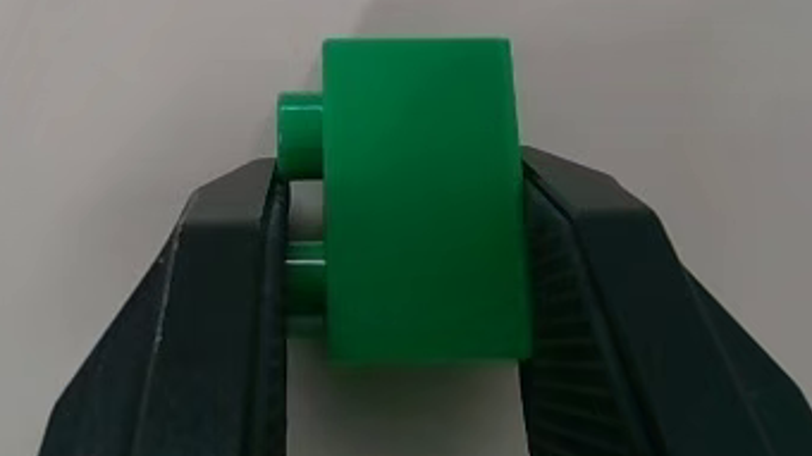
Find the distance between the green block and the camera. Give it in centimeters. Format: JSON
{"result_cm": 8.5}

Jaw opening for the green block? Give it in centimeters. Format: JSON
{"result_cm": 1.8}

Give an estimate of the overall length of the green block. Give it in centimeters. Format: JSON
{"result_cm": 3.0}

